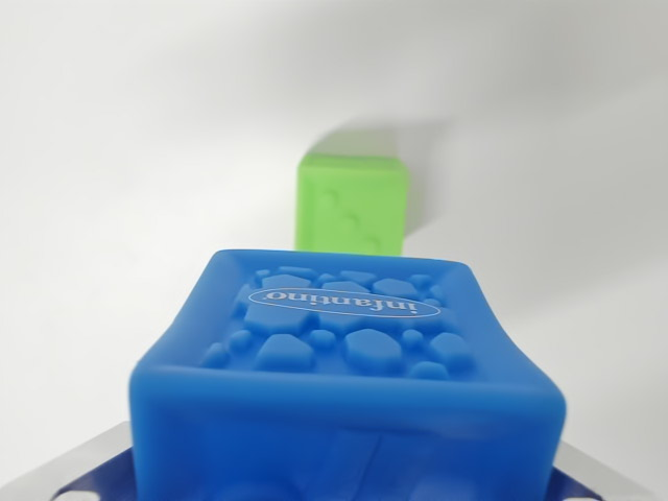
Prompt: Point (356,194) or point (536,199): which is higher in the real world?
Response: Point (356,194)

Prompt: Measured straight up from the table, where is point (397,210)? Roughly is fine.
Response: About 2 inches

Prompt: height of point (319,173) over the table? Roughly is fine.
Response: About 2 inches

